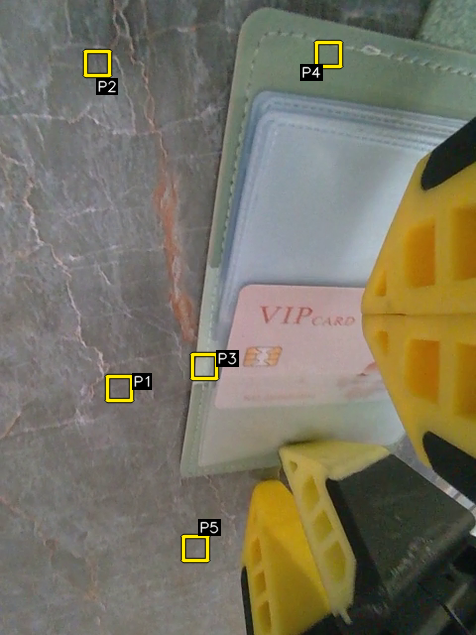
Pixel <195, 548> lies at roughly 8.5 inches from the camera.
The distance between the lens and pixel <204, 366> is 5.1 inches.
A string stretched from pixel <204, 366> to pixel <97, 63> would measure 3.4 inches.
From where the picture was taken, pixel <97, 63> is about 3.1 inches away.
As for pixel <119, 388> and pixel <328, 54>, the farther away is pixel <119, 388>.
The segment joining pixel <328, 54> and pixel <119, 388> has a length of 4.4 inches.
